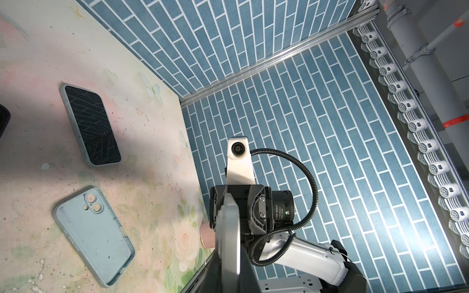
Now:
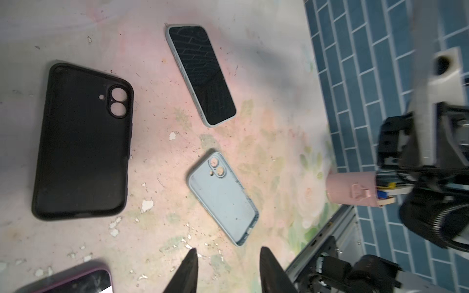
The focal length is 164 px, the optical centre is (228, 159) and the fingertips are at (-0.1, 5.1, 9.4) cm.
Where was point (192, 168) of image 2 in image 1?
[63, 200]
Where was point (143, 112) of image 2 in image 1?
[13, 138]
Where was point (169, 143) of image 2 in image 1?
[39, 172]
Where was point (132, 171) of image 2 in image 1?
out of view
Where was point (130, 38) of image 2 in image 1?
[18, 78]
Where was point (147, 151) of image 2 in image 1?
[6, 174]
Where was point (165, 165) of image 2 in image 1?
[28, 192]
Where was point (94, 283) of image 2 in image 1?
out of view
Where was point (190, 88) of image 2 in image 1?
[77, 132]
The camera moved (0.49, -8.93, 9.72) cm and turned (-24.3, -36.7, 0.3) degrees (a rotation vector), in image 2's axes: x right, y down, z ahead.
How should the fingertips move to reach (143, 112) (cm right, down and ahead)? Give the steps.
In image 1: (13, 138)
Lens distortion: small, but non-square pixels can throw off triangulation
Estimated depth ≈ 21.9 cm
Right of the camera ≈ -11.3 cm
Down from the camera ≈ -5.9 cm
From the fingertips = (right, down, depth) - fingertips = (-11.3, -5.9, 21.9) - (-0.1, 5.1, 9.4) = (-11.2, -11.0, 12.5) cm
Between the fingers? no
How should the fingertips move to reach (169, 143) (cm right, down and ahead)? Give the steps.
In image 1: (39, 172)
Lens distortion: small, but non-square pixels can throw off triangulation
Estimated depth ≈ 23.5 cm
Right of the camera = (x - centre x) × depth / focal length = (169 - 228) × 23.5 / 164 = -8.5 cm
Down from the camera = (y - centre y) × depth / focal length = (143 - 159) × 23.5 / 164 = -2.3 cm
From the fingertips = (right, down, depth) - fingertips = (-8.5, -2.3, 23.5) - (-0.1, 5.1, 9.4) = (-8.4, -7.4, 14.1) cm
Between the fingers? no
